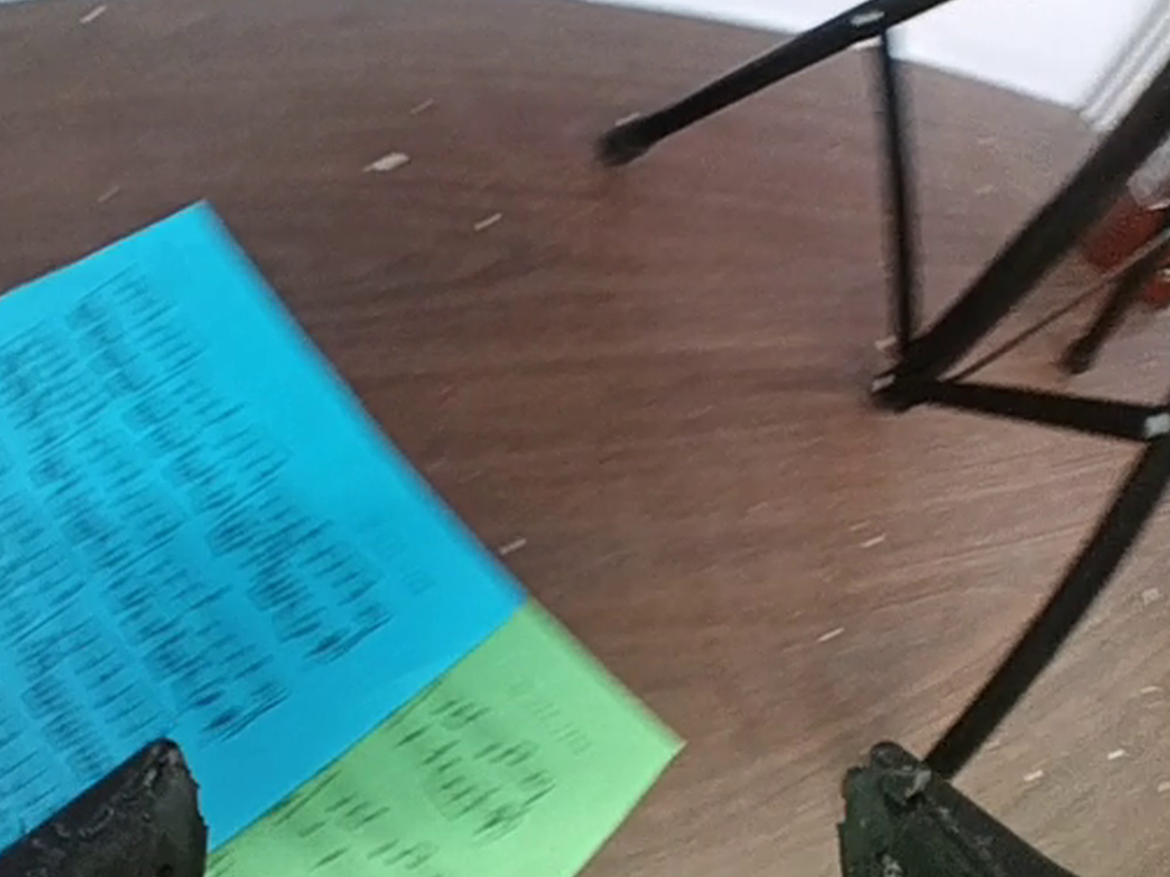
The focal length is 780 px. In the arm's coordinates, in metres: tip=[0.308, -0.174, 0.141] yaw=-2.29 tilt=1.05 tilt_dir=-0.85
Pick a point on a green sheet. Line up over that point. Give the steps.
Green sheet: at (456, 822)
Going straight down, the gripper lands at: (421, 836)
Error right in the picture ~ 0.010 m
Error up in the picture ~ 0.005 m
Picture right, in the arm's axes = (cos(yaw), sin(yaw)) = (cos(-2.29), sin(-2.29)) = (-0.659, -0.752)
Picture up, in the arm's axes = (-sin(yaw), cos(yaw)) = (0.752, -0.659)
Move = error right * picture right + error up * picture up = 0.010 * (-0.659, -0.752) + 0.005 * (0.752, -0.659) = (-0.003, -0.011) m
Target = tip + move = (0.308, -0.174) + (-0.003, -0.011) = (0.305, -0.185) m
Length of the move = sqrt((-0.003)**2 + (-0.011)**2) = 0.011 m
Lined up before the move (within 0.02 m)? 0.011 < 0.02, so yes
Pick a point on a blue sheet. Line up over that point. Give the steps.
Blue sheet: at (105, 523)
Going straight down, the gripper lands at: (421, 836)
Error right in the picture ~ -0.108 m
Error up in the picture ~ 0.084 m
Picture right, in the arm's axes = (cos(yaw), sin(yaw)) = (cos(-2.29), sin(-2.29)) = (-0.659, -0.752)
Picture up, in the arm's axes = (-sin(yaw), cos(yaw)) = (0.752, -0.659)
Move = error right * picture right + error up * picture up = -0.108 * (-0.659, -0.752) + 0.084 * (0.752, -0.659) = (0.134, 0.026) m
Target = tip + move = (0.308, -0.174) + (0.134, 0.026) = (0.442, -0.148) m
Length of the move = sqrt(0.134**2 + 0.026**2) = 0.136 m
Lined up before the move (within 0.02 m)? 0.136 >= 0.02, so no
